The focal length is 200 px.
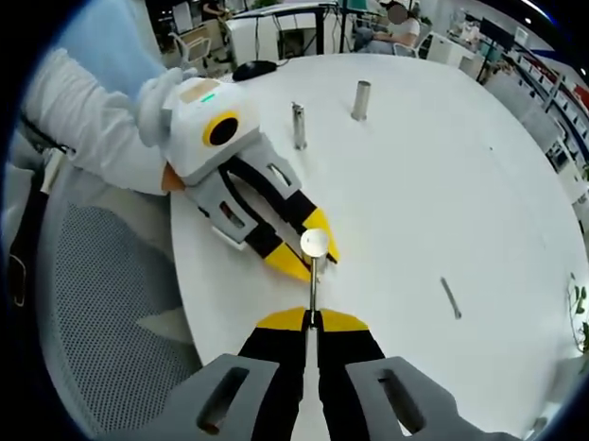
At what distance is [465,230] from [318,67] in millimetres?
470

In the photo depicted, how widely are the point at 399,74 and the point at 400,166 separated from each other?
384mm

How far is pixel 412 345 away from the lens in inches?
5.55

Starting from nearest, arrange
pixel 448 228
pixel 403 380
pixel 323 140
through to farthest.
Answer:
pixel 403 380 < pixel 448 228 < pixel 323 140

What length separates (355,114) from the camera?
27.2cm

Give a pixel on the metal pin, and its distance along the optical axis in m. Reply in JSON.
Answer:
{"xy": [315, 241], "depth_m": 0.130}

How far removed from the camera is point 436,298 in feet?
0.516

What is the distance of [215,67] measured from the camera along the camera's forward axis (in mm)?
2071

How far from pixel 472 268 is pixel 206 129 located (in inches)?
11.51

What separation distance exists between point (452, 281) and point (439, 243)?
48 mm

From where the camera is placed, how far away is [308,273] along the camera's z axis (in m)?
0.155

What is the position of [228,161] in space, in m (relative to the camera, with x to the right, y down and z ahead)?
(-0.056, -0.050, 0.158)

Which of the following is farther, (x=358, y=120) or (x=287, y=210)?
(x=358, y=120)

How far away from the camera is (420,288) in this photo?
0.165 metres

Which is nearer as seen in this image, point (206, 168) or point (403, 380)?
point (403, 380)

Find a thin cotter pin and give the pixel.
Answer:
(311, 286)

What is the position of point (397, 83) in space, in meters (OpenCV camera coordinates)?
(0.238, -0.329, 0.346)

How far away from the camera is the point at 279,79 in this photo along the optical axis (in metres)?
0.359

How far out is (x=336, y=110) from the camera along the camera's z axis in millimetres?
290
